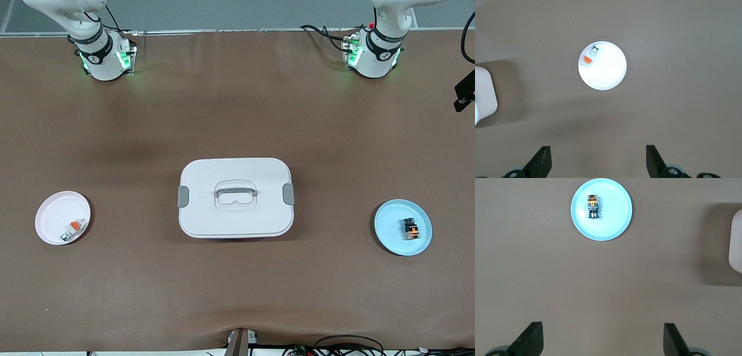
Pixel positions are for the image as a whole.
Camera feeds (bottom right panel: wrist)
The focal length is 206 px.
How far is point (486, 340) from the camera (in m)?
0.701
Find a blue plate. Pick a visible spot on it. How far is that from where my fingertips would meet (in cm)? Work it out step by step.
Where the fingertips would meet: at (603, 334), depth ≈ 16.4 cm
Blue plate: at (617, 222), depth ≈ 63.1 cm
Ahead = object depth − fingertip depth = 63.1 − 16.4 = 46.7 cm
Right of the fingertips ≈ 1.4 cm
Down from the fingertips ≈ -16.6 cm
Straight-line distance = √(ahead² + right² + down²) = √(46.7² + 1.4² + (-16.6)²) = 49.6 cm
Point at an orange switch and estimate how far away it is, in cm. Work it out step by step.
Position in the image: (593, 206)
Opposite edges: (592, 194), (593, 217)
Size in pixels = √((593 − 592)² + (217 − 194)²) = 23 px
Real size ≈ 6.5 cm
Distance = focal length × real size ÷ size in pixels = 206 × 6.5 ÷ 23 = 58.2 cm
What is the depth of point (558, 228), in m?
0.646
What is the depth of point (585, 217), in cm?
63.0
